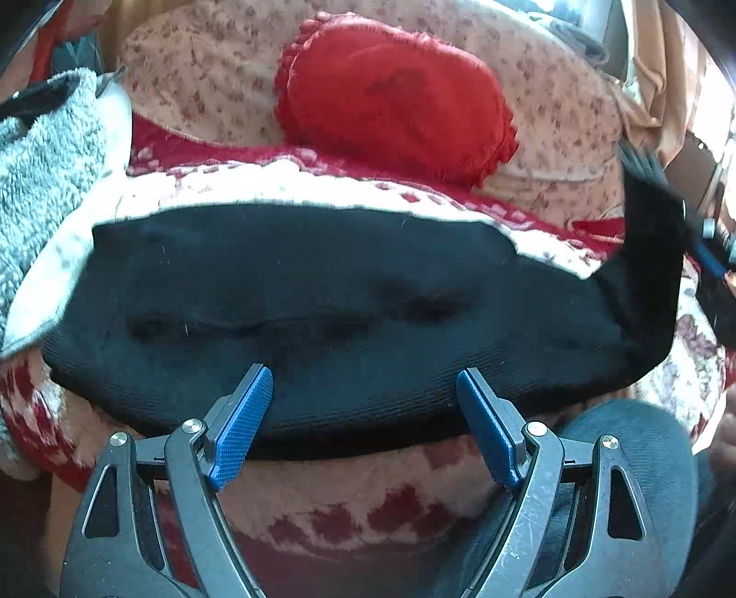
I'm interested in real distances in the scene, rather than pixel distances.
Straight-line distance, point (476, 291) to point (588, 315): 10 cm.
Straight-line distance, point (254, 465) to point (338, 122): 43 cm.
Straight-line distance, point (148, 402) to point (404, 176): 36 cm.
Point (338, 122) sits 36 cm from the camera.
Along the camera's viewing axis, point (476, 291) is 15 cm out.
